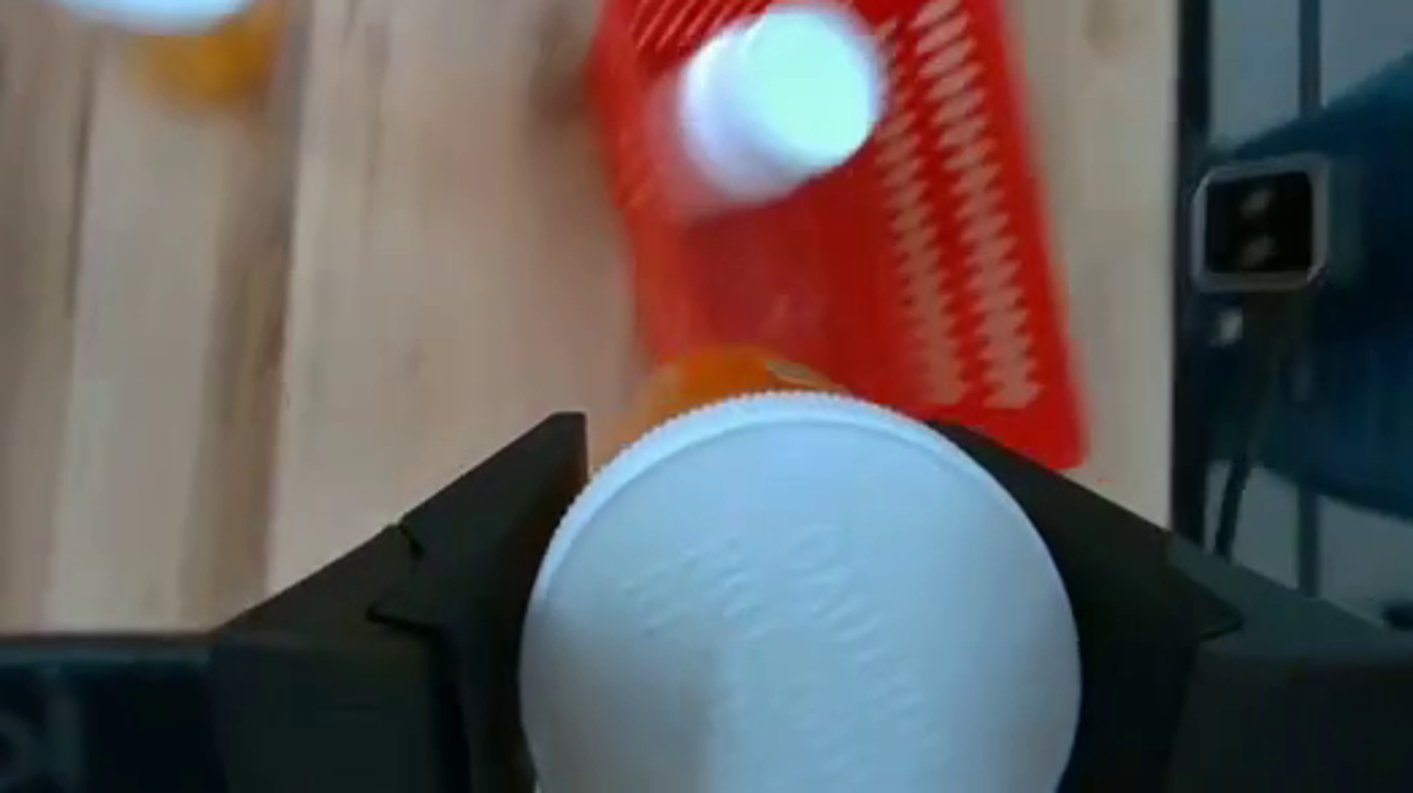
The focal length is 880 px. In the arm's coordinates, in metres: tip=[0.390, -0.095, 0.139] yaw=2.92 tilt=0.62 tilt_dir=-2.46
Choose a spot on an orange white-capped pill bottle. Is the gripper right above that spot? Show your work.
Orange white-capped pill bottle: at (802, 604)
Where the gripper would land: (519, 445)
Offset right in the picture ≈ -0.019 m, after correcting for the viewing angle (in raw pixels, the point is right of the landing spot)
Offset up in the picture ≈ -0.008 m
Picture right, in the arm's axes = (cos(yaw), sin(yaw)) = (cos(2.92), sin(2.92)) = (-0.976, 0.220)
Picture up, in the arm's axes = (-sin(yaw), cos(yaw)) = (-0.220, -0.976)
Move = offset right × picture right + offset up × picture up = -0.019 × (-0.976, 0.220) + (-0.008) × (-0.220, -0.976) = (0.020, 0.004) m
Target = tip + move = (0.390, -0.095) + (0.020, 0.004) = (0.410, -0.091) m
Length of the move = √(0.020² + 0.004²) = 0.02040 m
Lined up (within 0.02 m)? 0.02040 ≥ 0.02, so no
